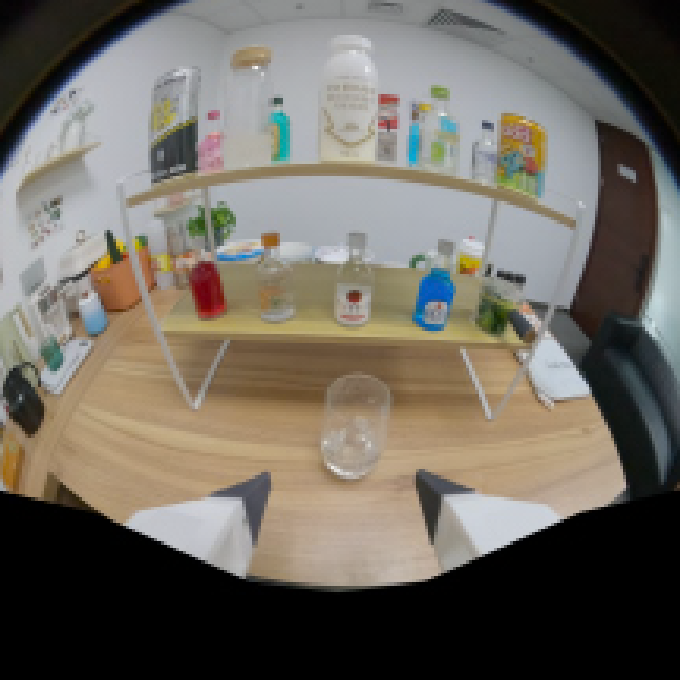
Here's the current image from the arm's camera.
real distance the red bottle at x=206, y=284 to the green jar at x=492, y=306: 0.324 m
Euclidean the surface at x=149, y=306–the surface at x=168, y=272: 0.535 m
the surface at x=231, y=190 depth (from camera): 1.765 m
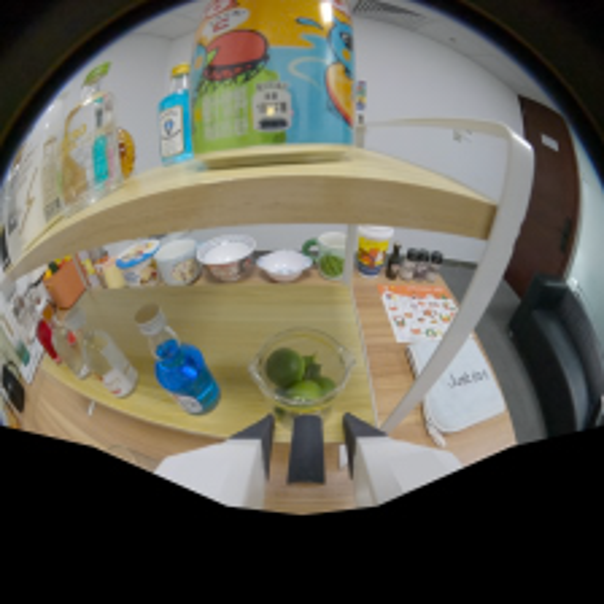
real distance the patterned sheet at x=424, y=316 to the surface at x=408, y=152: 1.688 m
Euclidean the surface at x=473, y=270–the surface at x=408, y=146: 1.497 m
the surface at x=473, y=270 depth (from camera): 2.055 m
